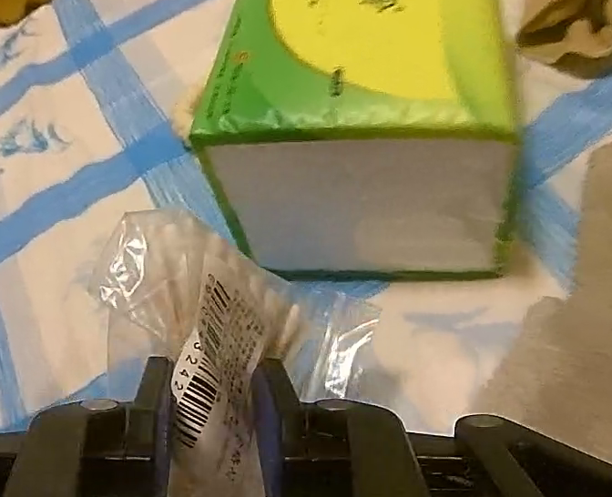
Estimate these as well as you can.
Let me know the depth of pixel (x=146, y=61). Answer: 14.6 in
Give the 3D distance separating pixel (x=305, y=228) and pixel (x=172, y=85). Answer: 6.2 in
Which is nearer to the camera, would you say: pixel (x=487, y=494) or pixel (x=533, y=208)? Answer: pixel (x=487, y=494)
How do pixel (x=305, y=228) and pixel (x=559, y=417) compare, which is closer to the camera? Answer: pixel (x=559, y=417)
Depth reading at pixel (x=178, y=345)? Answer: 5.3 in
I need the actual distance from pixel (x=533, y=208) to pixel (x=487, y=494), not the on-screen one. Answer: 7.7 in
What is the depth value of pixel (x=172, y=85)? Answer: 13.9 in
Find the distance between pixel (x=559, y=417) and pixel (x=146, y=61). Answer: 11.6 in
